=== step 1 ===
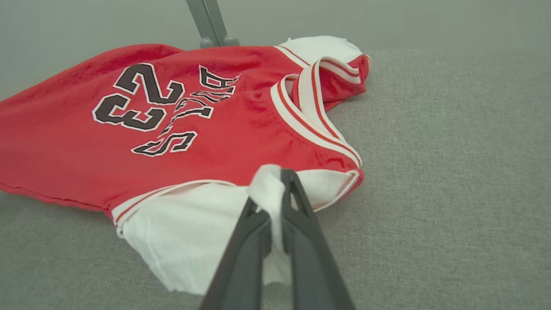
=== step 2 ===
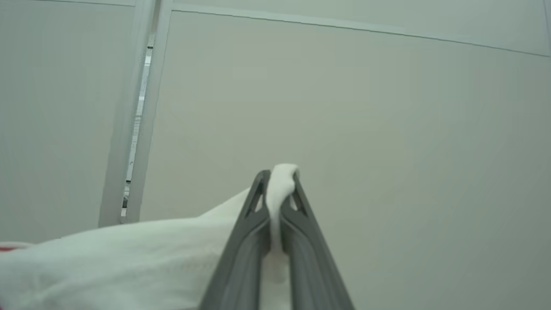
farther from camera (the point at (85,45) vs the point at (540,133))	the point at (540,133)
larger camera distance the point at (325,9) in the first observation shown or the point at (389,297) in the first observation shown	the point at (325,9) in the first observation shown
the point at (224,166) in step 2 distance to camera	58.0cm
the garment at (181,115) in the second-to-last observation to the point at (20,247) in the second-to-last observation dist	20.1cm
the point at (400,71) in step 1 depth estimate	32.0cm
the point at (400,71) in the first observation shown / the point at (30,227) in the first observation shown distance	43.7cm
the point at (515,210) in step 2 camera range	64.2cm
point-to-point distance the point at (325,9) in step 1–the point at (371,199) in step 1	53.7cm
